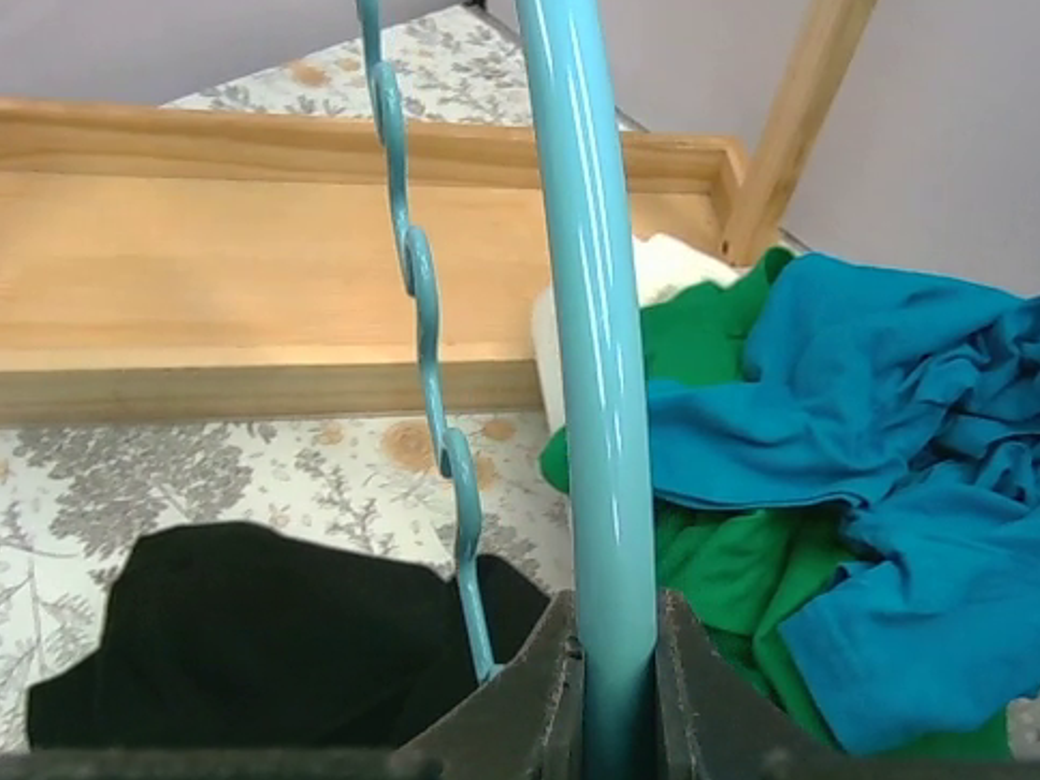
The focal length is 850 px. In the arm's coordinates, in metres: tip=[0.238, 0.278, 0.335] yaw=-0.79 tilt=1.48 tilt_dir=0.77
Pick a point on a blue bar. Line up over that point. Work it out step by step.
Blue bar: at (557, 7)
Going straight down, the gripper lands at: (624, 610)
Offset right in the picture ≈ -0.022 m
Offset up in the picture ≈ 0.052 m
Picture right, in the arm's axes = (cos(yaw), sin(yaw)) = (cos(-0.79), sin(-0.79)) = (0.704, -0.710)
Picture up, in the arm's axes = (-sin(yaw), cos(yaw)) = (0.710, 0.704)
Move = offset right × picture right + offset up × picture up = -0.022 × (0.704, -0.710) + 0.052 × (0.710, 0.704) = (0.021, 0.052) m
New position = tip + move = (0.238, 0.278) + (0.021, 0.052) = (0.259, 0.330) m
Distance to move = √(0.021² + 0.052²) = 0.056 m
Lined up already (within 0.02 m)? 0.056 ≥ 0.02, so no
